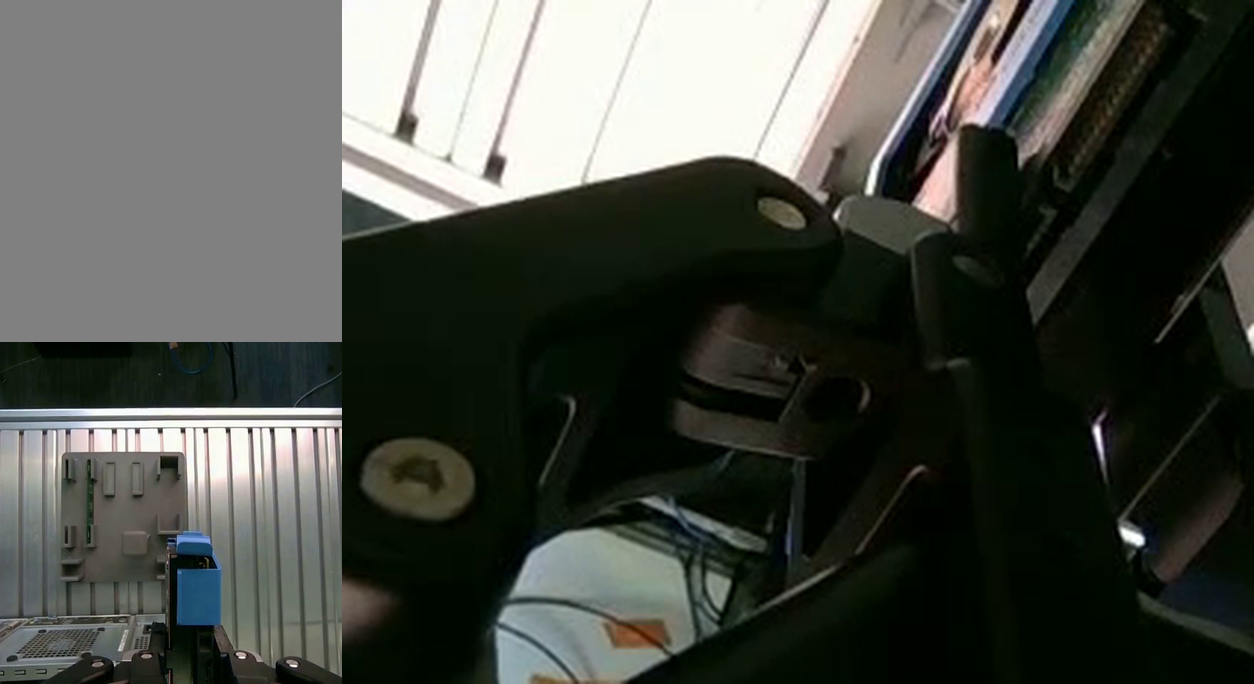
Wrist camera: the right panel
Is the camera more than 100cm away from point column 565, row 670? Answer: yes
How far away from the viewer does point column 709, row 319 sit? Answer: That's 10.4cm.
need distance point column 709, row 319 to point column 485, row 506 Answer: They're about 3.4cm apart.
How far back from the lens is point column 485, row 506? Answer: 7.4cm from the camera.
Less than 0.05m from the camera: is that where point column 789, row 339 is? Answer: no
